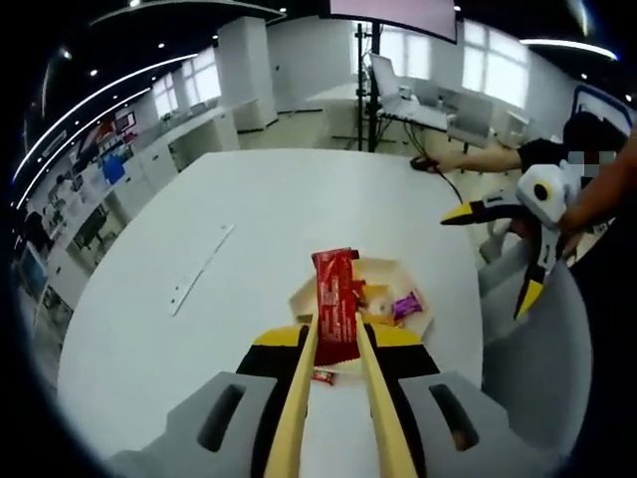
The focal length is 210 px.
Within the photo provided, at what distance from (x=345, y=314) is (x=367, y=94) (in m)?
1.686

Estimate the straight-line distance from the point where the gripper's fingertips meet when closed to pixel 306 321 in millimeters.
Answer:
192

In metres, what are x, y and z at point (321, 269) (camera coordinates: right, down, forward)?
(-0.009, 0.024, 0.156)

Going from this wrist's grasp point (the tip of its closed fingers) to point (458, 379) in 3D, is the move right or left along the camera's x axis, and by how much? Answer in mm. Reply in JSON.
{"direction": "right", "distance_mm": 47}

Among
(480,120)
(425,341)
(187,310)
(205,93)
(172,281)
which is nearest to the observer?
(425,341)

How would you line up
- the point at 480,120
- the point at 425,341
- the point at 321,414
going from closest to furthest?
the point at 321,414 → the point at 425,341 → the point at 480,120

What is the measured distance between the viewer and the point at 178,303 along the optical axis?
343mm

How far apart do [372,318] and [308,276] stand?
156mm

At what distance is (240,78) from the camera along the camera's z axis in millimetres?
2878

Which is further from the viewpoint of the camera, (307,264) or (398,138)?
(398,138)

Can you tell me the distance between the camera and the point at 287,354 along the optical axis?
7.6cm

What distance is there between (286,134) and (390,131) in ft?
5.751

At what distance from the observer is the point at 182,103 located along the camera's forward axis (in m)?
3.571

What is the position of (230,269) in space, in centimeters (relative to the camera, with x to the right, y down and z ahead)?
(-21.9, 7.0, 40.4)

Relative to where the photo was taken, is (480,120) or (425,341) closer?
(425,341)

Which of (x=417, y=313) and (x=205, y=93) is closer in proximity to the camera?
(x=417, y=313)

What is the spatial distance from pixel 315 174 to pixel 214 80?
4.888 m

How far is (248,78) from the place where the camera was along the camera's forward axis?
2.865 meters

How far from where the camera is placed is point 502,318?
0.262m

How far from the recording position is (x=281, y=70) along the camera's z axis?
3427mm

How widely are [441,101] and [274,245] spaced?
13.537 ft

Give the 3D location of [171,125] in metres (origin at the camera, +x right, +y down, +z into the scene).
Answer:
(-3.475, -2.365, 3.023)

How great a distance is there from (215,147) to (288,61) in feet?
8.918

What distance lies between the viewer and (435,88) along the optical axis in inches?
114.36

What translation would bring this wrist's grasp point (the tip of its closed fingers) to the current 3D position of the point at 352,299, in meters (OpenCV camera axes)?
(0.016, -0.007, 0.016)

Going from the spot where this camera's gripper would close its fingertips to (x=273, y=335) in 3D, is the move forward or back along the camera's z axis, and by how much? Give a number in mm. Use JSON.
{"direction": "back", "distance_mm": 34}

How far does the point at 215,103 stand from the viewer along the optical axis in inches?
135.23
